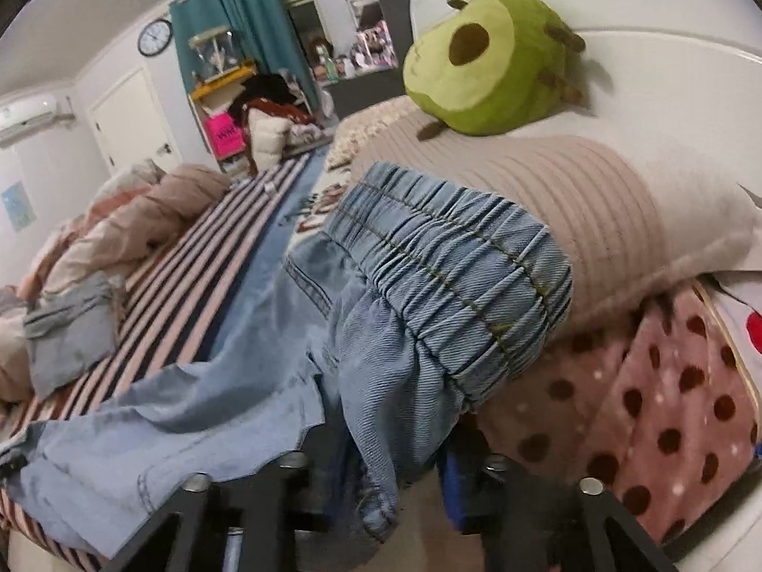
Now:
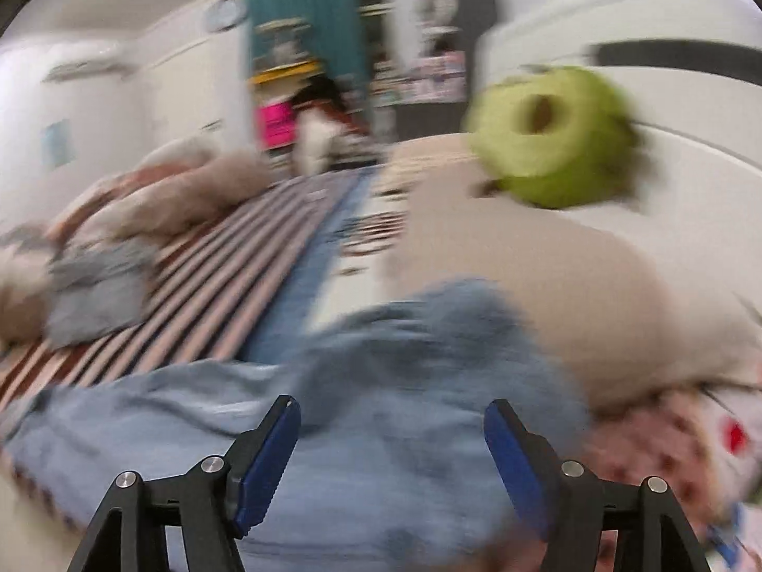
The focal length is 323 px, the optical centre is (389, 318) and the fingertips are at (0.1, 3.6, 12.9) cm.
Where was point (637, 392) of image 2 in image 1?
[640, 298]
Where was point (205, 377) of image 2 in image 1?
[164, 382]
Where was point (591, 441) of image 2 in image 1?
[598, 364]
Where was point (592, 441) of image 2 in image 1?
[599, 363]
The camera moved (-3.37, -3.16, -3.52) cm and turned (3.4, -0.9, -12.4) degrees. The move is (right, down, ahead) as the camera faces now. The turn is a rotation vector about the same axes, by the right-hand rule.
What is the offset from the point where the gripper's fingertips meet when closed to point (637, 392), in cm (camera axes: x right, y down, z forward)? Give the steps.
In image 1: (640, 298)
Lens distortion: too large to triangulate
Depth by eye ≈ 21.3 cm
Right of the camera ≈ 21.6 cm
Down from the camera ≈ 6.5 cm
Offset = (right, down, depth) − fingertips = (21.6, 6.5, 21.3) − (0.1, 3.6, 12.9) = (21.5, 2.9, 8.4) cm
Between the fingers? no
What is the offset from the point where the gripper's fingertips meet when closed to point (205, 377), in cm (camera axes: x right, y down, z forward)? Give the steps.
In image 1: (164, 382)
Lens distortion: too large to triangulate
Depth by eye ≈ 29.3 cm
Right of the camera ≈ -19.2 cm
Down from the camera ≈ 6.2 cm
Offset = (right, down, depth) − fingertips = (-19.2, 6.2, 29.3) − (0.1, 3.6, 12.9) = (-19.3, 2.6, 16.4) cm
Between the fingers? no
